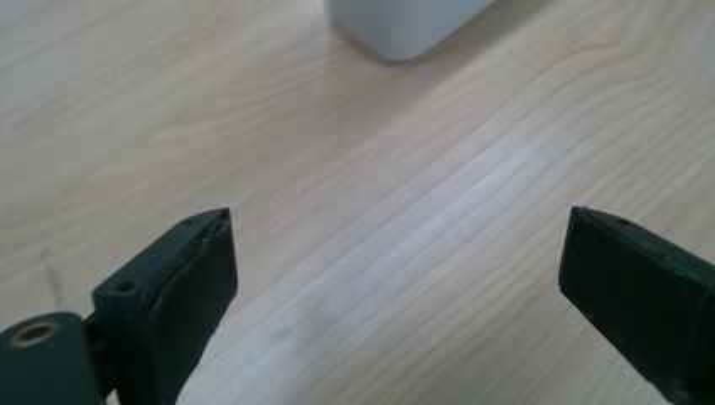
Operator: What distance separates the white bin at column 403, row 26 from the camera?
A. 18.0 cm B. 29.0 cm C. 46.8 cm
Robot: A.
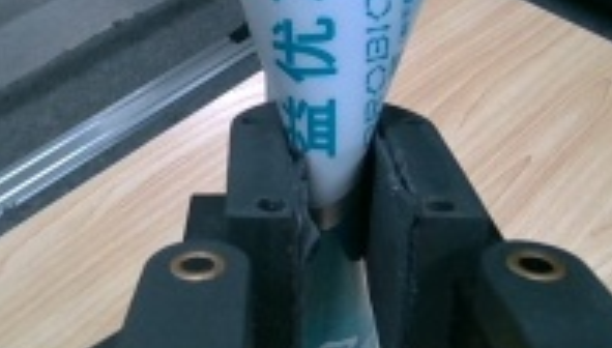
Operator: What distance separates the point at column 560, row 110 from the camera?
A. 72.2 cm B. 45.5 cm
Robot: B.
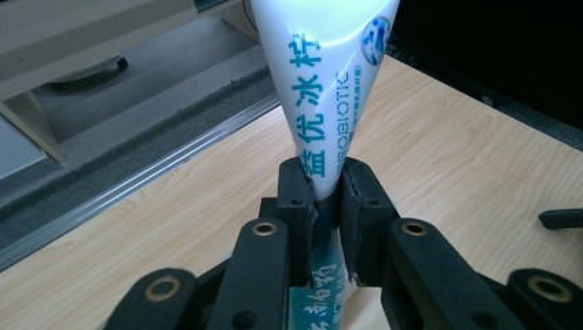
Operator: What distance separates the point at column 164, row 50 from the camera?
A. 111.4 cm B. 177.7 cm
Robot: B.
